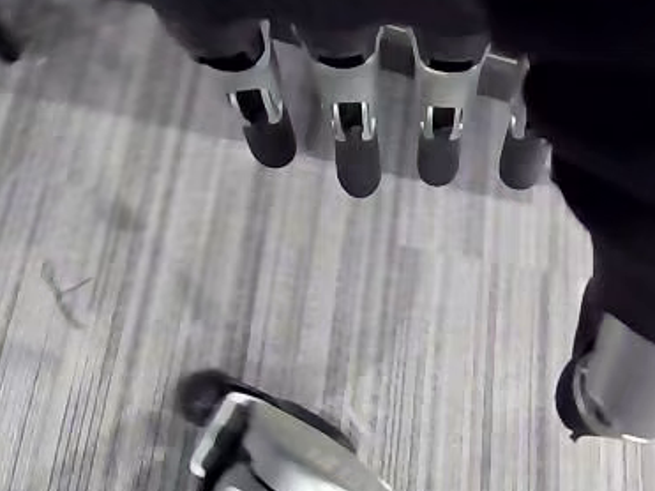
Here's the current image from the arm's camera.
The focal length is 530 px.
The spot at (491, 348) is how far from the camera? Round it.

63cm

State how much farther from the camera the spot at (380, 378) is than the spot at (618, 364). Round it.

51cm

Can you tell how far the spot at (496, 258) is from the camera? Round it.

65cm

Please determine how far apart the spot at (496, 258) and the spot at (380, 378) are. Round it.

21cm

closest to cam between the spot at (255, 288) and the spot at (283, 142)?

the spot at (283, 142)

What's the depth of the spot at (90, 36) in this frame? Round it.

67cm

